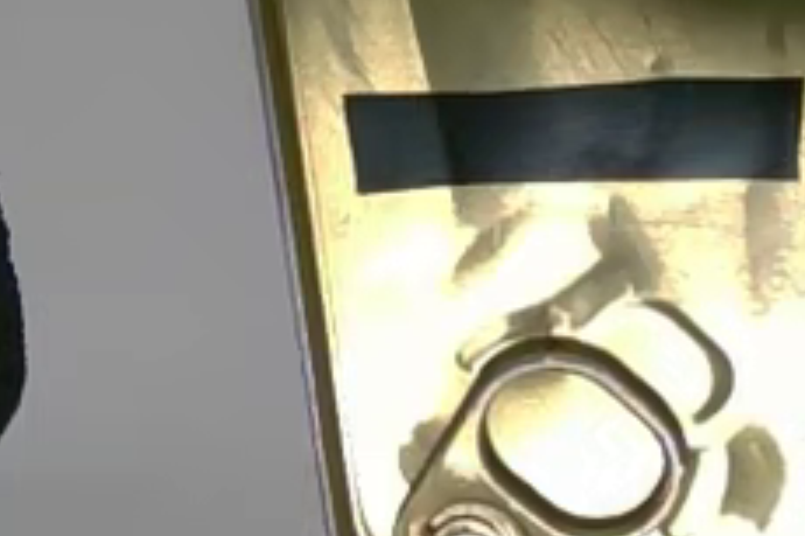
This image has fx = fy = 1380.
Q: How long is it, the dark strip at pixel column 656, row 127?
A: 4.3 cm
